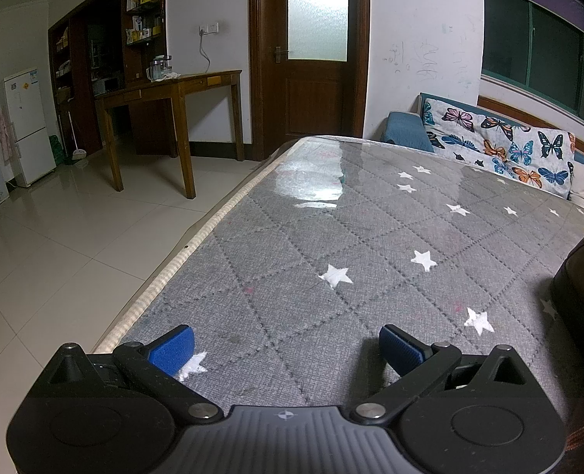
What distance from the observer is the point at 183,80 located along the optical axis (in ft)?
4.380

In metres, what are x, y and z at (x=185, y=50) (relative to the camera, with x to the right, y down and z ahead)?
(-0.884, -1.600, 1.940)

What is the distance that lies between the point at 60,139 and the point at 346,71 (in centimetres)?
363.0

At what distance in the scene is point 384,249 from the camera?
0.230 m

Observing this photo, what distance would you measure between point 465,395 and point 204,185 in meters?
2.045

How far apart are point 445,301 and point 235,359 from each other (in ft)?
0.480

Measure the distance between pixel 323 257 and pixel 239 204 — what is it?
11.8 cm

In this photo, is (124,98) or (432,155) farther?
(124,98)

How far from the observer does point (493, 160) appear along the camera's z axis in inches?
53.28

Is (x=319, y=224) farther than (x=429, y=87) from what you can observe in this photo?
No

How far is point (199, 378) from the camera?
0.134m

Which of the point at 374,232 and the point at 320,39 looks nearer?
the point at 374,232

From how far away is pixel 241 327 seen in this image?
16.5 centimetres

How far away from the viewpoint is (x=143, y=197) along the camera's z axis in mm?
1835

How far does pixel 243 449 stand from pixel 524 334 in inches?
8.19

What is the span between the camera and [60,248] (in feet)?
4.433

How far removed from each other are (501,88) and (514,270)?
2.537m

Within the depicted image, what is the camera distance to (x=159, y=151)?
256.3cm

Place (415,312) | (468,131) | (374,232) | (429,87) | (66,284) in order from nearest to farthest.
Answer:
(415,312)
(374,232)
(66,284)
(468,131)
(429,87)

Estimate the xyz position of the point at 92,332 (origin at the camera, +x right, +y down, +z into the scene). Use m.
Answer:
(-0.799, 0.368, 0.896)

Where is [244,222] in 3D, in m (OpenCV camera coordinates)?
(-0.044, -0.014, 0.265)

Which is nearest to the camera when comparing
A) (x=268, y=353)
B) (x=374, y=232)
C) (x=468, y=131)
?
(x=268, y=353)

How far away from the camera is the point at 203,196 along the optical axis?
5.908ft
